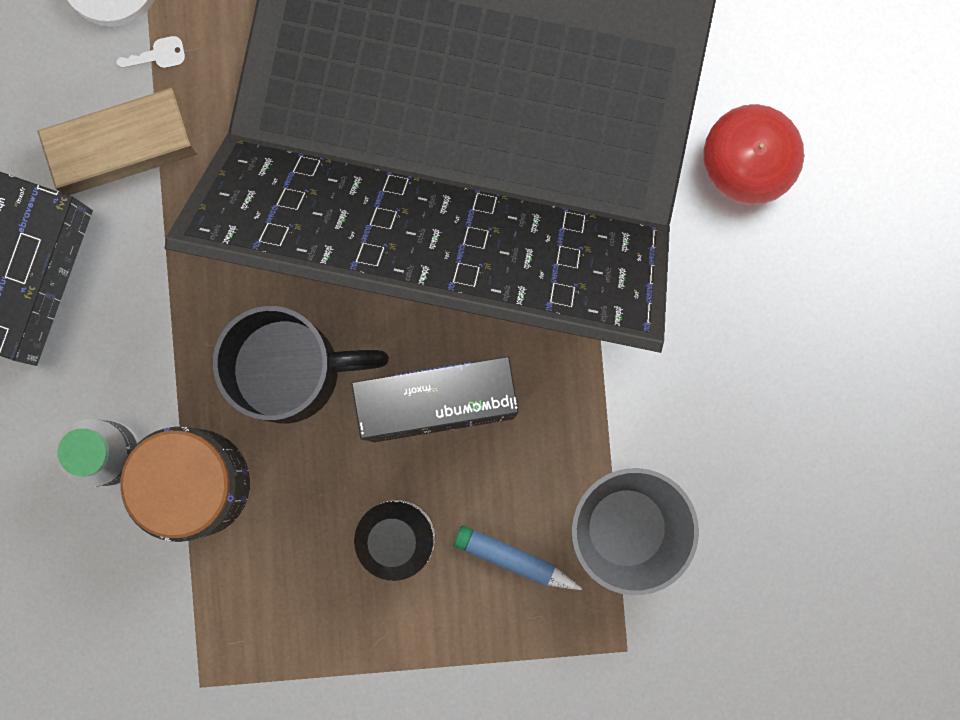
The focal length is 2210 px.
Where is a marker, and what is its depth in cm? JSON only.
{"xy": [512, 559], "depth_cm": 146.7}
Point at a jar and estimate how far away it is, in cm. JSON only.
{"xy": [184, 483], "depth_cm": 136.8}
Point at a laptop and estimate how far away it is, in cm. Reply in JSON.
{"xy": [462, 155], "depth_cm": 148.2}
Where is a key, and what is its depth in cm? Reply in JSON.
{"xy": [158, 54], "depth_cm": 149.5}
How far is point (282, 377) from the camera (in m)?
1.484
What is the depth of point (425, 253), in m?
1.365
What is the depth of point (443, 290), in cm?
132.2
